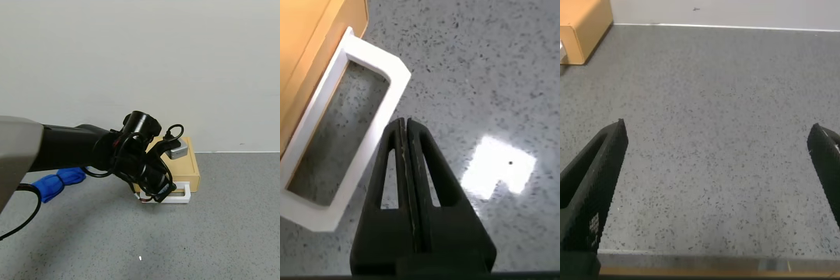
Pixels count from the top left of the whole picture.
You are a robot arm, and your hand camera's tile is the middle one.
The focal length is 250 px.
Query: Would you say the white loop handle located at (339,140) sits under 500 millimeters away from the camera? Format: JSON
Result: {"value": true}
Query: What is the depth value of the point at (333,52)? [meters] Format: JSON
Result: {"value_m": 0.167}
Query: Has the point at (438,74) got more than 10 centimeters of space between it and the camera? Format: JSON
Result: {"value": true}
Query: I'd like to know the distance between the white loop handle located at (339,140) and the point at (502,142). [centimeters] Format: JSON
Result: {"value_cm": 14.8}
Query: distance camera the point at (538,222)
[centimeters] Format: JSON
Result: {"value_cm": 24.3}
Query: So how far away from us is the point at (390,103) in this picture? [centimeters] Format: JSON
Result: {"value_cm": 18.7}
